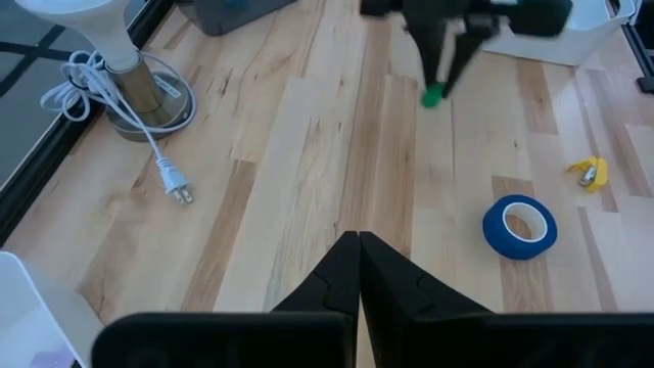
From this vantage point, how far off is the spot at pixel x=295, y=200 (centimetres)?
35.7 centimetres.
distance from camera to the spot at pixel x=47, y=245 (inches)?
12.8 inches.
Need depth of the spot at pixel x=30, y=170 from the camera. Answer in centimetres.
35.2 centimetres.
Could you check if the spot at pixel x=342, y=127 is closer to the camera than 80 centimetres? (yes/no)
Yes.
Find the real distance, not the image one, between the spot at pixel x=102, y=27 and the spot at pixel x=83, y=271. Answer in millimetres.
226 millimetres.
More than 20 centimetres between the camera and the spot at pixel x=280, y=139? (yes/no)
Yes.
